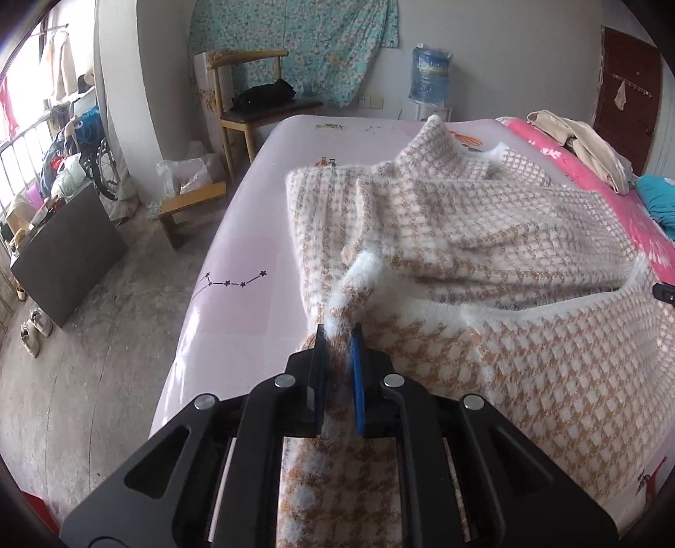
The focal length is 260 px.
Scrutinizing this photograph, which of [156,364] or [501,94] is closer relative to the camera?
[156,364]

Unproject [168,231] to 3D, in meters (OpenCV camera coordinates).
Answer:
(-0.696, -0.155, 0.885)

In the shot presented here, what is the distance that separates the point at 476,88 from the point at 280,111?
1537 mm

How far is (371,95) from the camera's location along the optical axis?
148.3 centimetres

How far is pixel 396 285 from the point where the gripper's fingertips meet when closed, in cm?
4.6

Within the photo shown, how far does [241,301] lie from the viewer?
0.596 ft

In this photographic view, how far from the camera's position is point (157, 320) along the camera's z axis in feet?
2.346

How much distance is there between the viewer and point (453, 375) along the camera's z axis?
12.1cm

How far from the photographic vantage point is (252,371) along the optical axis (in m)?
0.147

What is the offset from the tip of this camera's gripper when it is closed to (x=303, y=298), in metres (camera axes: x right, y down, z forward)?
(-0.023, -0.016, 0.038)

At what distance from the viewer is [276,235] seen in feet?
0.752

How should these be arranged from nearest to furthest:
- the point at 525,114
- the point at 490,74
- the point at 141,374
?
1. the point at 141,374
2. the point at 490,74
3. the point at 525,114

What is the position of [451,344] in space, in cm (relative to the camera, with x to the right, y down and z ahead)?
(6.3, 4.2, 13.3)

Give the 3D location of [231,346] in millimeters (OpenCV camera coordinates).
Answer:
(-72, 52, 158)

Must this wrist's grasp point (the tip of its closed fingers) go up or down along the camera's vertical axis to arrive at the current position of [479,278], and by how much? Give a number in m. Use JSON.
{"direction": "up", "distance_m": 0.029}

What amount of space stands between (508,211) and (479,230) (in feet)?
0.178

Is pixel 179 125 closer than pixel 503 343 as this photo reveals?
No

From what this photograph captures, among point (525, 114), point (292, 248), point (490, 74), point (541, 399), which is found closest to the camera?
point (541, 399)

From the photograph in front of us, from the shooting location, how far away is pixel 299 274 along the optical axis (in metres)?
0.197

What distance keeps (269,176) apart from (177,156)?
129.8cm

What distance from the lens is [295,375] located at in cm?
8.4

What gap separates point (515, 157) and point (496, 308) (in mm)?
320

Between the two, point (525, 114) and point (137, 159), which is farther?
point (525, 114)

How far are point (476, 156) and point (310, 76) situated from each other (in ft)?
4.879

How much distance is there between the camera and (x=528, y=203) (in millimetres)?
215

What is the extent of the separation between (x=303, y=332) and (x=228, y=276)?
82 millimetres

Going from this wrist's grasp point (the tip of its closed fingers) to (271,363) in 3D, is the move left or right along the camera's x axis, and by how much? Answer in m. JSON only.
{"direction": "left", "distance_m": 0.041}
